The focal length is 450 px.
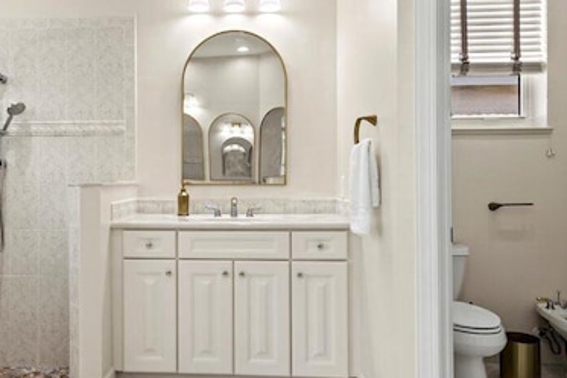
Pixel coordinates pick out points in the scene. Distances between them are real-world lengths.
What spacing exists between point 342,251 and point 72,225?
136 centimetres

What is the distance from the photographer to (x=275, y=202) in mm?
2855

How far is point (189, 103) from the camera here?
2.78 meters

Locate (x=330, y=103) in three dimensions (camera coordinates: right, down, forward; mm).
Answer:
(273, -533, 2885)

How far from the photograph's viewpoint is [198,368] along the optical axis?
7.57 feet

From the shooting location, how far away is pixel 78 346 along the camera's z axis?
6.58ft

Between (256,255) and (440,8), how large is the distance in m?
1.37

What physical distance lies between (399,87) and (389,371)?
3.75 feet

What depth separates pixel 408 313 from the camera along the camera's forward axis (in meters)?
1.77

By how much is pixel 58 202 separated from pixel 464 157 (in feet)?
8.17

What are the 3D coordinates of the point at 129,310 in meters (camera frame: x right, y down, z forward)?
(-0.82, 0.64, 2.27)

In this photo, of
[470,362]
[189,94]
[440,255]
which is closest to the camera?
[440,255]

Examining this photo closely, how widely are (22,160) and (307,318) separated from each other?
1939 mm

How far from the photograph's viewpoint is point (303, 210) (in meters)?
2.86

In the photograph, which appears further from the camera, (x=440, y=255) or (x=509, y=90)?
(x=509, y=90)

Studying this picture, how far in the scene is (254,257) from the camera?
2339 mm

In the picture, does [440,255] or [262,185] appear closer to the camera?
[440,255]

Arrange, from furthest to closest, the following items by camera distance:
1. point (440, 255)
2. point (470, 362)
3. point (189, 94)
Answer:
point (189, 94) → point (470, 362) → point (440, 255)

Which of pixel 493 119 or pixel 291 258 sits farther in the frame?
pixel 493 119

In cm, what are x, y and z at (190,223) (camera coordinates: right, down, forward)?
(-49, 18, 230)

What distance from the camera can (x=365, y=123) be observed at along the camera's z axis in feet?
7.49

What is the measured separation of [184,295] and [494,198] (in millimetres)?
1928

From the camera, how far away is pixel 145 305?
7.48ft
